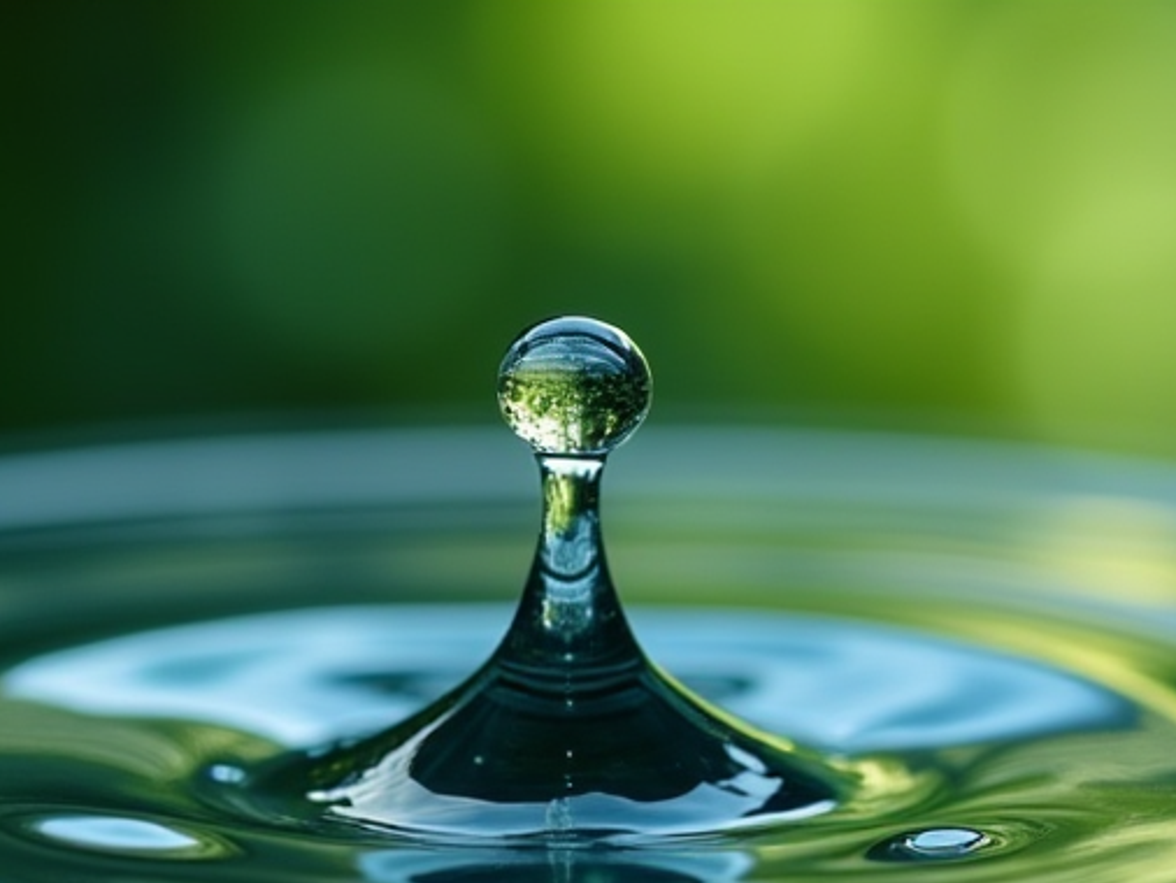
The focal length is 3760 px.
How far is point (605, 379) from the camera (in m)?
0.124
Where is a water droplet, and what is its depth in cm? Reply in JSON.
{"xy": [561, 672], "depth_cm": 12.3}
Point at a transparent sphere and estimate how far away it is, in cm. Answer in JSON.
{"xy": [575, 386], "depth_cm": 12.4}
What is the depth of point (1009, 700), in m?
0.136
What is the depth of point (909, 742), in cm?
13.0
